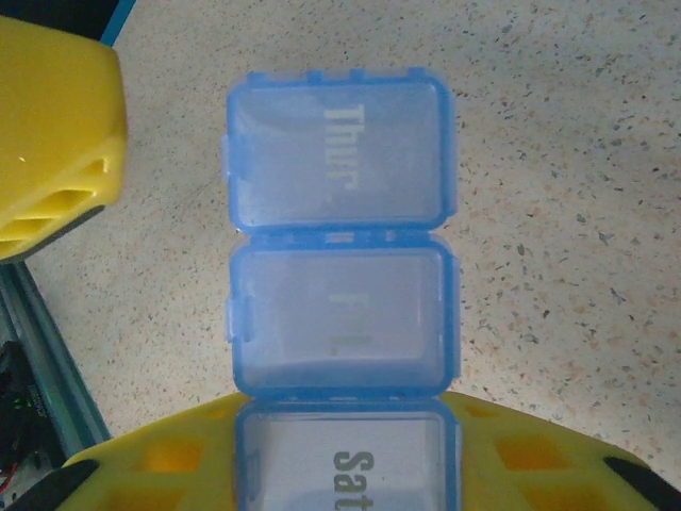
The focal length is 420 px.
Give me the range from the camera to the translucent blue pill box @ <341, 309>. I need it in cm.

7.1 centimetres

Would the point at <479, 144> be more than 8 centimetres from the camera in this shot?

yep

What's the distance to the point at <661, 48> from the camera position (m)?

0.172 metres

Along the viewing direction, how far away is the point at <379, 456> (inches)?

2.8 inches

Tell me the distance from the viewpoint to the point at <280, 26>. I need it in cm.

31.8 centimetres

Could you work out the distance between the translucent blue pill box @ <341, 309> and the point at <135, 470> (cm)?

4.2 centimetres

